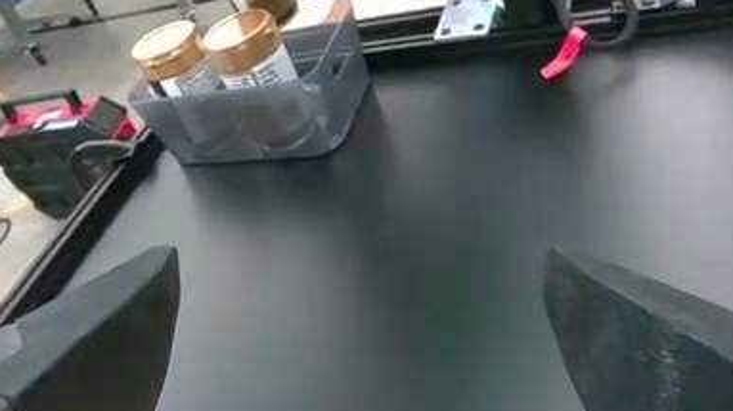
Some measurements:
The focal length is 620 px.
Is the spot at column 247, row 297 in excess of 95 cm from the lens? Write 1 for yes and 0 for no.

0

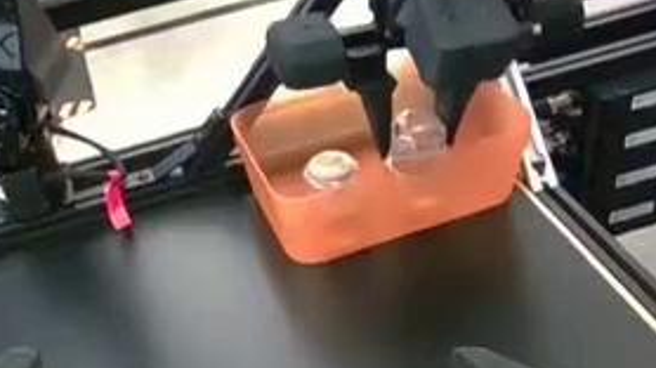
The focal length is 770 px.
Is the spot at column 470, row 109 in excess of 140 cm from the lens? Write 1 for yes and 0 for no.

0

